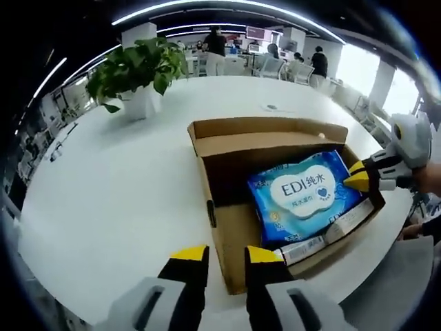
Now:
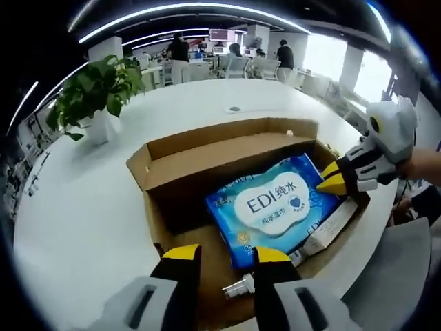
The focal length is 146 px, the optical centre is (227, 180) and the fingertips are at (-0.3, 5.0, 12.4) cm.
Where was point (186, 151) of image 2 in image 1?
[229, 135]
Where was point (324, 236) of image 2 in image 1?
[345, 225]
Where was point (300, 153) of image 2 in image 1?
[331, 149]
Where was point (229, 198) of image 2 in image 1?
[267, 182]
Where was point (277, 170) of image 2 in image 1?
[310, 162]
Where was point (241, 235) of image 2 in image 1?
[273, 214]
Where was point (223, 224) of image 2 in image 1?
[260, 202]
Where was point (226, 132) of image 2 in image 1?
[266, 124]
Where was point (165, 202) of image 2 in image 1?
[213, 174]
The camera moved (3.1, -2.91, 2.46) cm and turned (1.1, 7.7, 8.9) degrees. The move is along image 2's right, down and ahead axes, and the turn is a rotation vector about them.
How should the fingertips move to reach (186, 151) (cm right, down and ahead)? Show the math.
Same point in image 1: (229, 135)
Lens distortion: too large to triangulate
Depth by eye ≈ 27.6 cm
Right of the camera ≈ -8.1 cm
Down from the camera ≈ -5.7 cm
From the fingertips = (right, down, depth) - fingertips = (-8.1, -5.7, 27.6) - (-0.3, 5.0, 12.4) = (-7.8, -10.7, 15.2) cm
Between the fingers? no
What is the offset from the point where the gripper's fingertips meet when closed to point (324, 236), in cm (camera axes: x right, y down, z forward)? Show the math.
Same point in image 1: (345, 225)
Lens distortion: too large to triangulate
Depth by eye ≈ 14.0 cm
Right of the camera ≈ 12.1 cm
Down from the camera ≈ 7.0 cm
From the fingertips = (right, down, depth) - fingertips = (12.1, 7.0, 14.0) - (-0.3, 5.0, 12.4) = (12.4, 2.0, 1.6) cm
Between the fingers? no
